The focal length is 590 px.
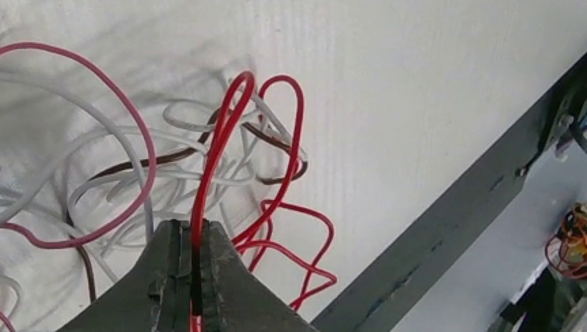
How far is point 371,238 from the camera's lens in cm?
34.7

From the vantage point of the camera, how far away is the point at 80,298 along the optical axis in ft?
0.591

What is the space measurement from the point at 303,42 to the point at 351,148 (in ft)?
0.260

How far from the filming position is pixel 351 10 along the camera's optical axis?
0.217m

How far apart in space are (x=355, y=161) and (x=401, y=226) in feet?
0.363

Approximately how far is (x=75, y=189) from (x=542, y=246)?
2.734 feet

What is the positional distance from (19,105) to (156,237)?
0.046m

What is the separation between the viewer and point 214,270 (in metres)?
0.104

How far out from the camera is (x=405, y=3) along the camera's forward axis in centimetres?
24.4

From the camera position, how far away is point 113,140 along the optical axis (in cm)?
15.8

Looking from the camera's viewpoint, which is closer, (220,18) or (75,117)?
(75,117)

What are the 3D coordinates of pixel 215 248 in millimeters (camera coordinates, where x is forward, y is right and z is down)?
(117, -16, 16)

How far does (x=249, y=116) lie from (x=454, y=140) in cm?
20.6

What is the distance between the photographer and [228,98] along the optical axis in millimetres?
180

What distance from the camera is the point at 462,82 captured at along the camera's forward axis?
1.090 ft

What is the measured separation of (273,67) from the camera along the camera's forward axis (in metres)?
0.198

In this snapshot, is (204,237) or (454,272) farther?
(454,272)

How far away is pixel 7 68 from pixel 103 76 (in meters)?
0.026

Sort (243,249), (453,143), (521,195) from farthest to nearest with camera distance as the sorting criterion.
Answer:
1. (521,195)
2. (453,143)
3. (243,249)

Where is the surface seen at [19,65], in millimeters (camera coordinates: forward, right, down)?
(126, -62, -23)

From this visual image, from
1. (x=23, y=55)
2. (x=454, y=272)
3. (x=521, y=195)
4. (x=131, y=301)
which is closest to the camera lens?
(x=131, y=301)

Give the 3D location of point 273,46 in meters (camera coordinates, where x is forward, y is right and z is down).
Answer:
(0.193, -0.007, -0.039)
